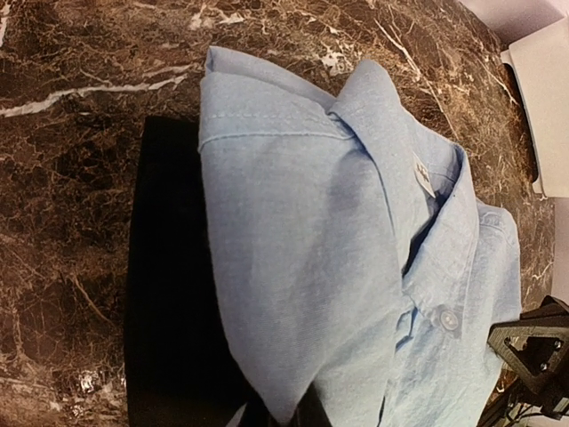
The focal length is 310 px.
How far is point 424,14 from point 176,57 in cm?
33.0

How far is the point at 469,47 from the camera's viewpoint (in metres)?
0.36

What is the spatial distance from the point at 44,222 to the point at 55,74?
0.10 meters

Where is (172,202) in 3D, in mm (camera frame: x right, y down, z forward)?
(-62, -7, 175)

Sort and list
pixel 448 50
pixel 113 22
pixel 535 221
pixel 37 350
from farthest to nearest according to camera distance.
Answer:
pixel 535 221, pixel 448 50, pixel 113 22, pixel 37 350

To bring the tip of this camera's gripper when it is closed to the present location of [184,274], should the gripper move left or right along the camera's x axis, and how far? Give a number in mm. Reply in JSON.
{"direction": "left", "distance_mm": 56}

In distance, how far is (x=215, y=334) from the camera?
168mm

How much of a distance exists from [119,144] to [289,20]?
16.8 centimetres

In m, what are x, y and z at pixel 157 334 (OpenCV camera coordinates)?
(-0.071, 0.072, 0.163)

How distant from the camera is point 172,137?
17.9 centimetres

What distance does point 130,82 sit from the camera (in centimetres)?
16.8

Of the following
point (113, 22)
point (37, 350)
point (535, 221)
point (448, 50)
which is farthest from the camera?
point (535, 221)

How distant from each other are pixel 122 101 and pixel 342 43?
0.19 meters

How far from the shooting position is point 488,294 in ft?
0.57

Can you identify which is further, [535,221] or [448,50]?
[535,221]

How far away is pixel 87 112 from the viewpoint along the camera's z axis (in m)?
0.16

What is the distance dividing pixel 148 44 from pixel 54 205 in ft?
0.40

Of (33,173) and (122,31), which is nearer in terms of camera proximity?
(33,173)

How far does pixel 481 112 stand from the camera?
35.2cm

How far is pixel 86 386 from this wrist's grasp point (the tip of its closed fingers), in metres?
0.15

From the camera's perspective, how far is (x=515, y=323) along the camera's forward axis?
0.17 metres

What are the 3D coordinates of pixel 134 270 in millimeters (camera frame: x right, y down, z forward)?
(-84, 33, 166)

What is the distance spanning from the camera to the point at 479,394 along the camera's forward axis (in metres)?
0.17

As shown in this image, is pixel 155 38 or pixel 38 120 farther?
pixel 155 38

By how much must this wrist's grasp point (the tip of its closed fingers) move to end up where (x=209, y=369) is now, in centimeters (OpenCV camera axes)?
(-4.4, 4.0, 7.4)

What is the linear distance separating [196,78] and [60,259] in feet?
0.47

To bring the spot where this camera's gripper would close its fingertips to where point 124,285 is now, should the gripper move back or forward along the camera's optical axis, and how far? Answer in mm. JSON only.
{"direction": "forward", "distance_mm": 73}
